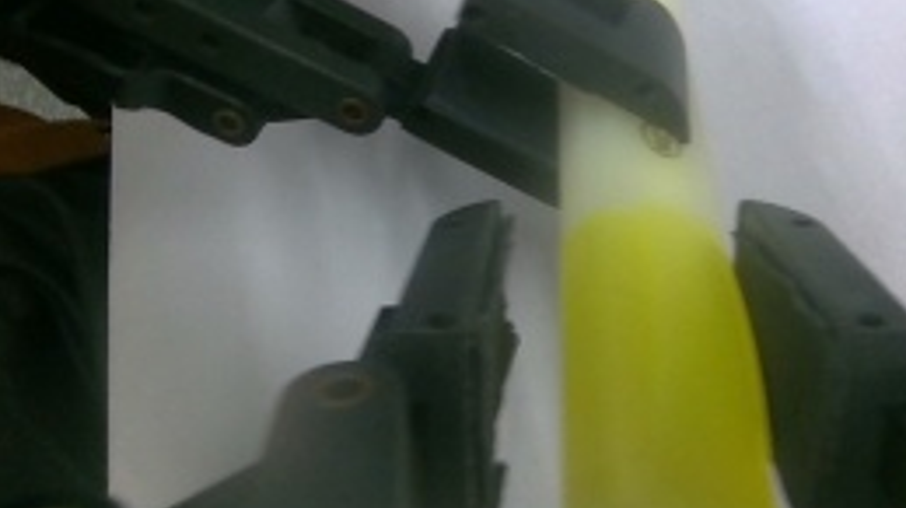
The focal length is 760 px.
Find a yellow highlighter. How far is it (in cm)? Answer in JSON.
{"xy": [669, 488], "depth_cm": 7.4}
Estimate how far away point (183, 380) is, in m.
0.166
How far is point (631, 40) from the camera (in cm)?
9.5
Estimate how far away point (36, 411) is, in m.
0.252
